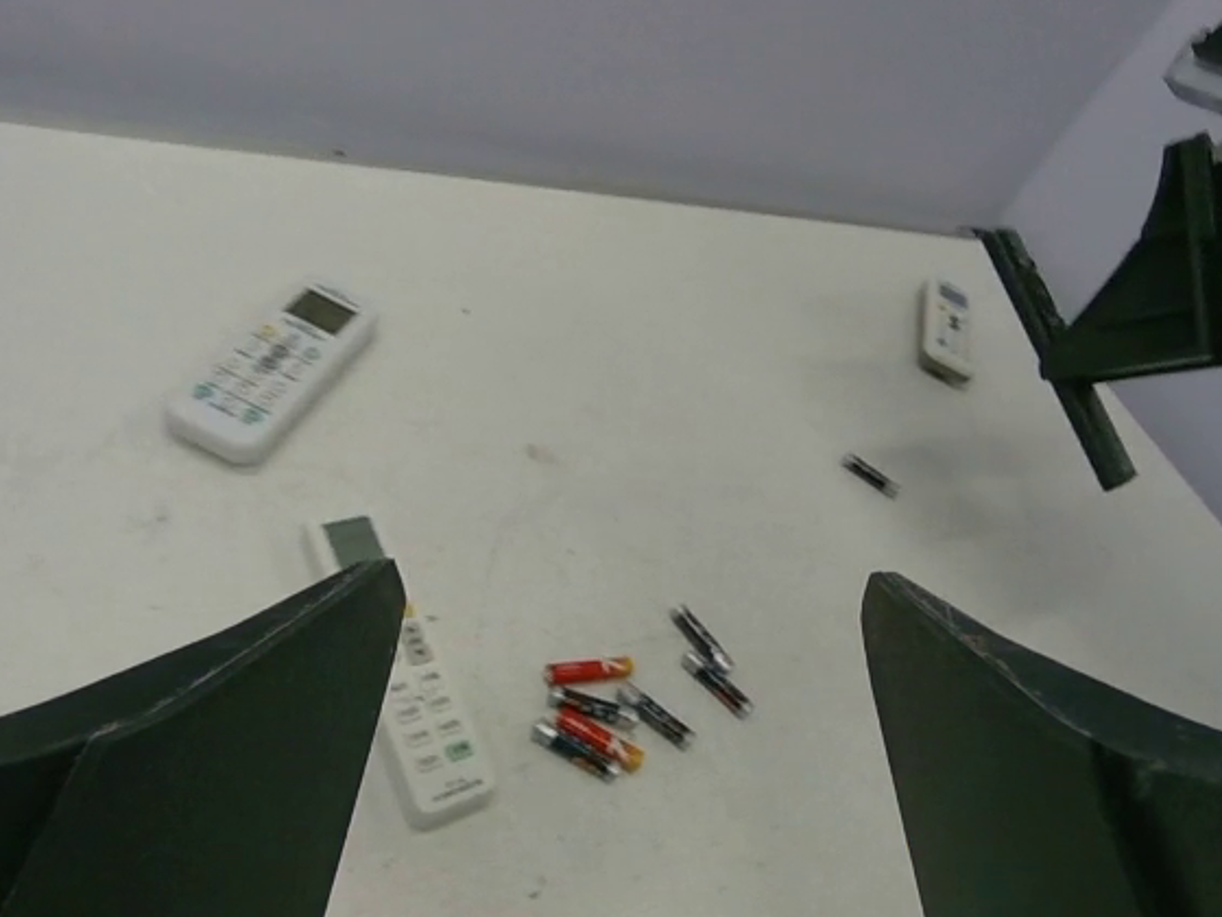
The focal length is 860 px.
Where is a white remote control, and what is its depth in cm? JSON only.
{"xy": [276, 370], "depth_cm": 42.9}
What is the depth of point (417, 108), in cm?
61.0
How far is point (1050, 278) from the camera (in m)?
0.91
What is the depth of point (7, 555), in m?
0.35
